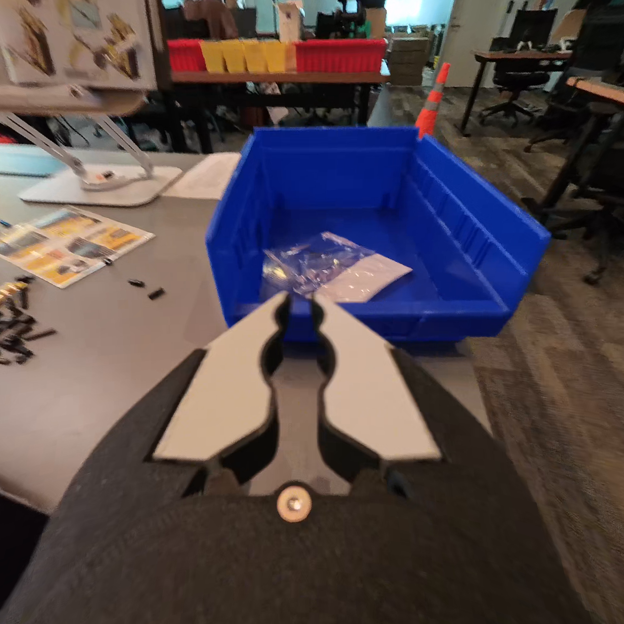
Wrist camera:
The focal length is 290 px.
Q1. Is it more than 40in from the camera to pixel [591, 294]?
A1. Yes

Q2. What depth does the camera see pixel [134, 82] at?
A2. Pixel [134, 82] sits about 33.8cm away.

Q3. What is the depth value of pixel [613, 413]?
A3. About 98.9cm from the camera.

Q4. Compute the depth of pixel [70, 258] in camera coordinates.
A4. Pixel [70, 258] sits about 34.0cm away.

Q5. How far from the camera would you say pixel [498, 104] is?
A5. Roughly 399.7cm.

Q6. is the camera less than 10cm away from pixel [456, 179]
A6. No

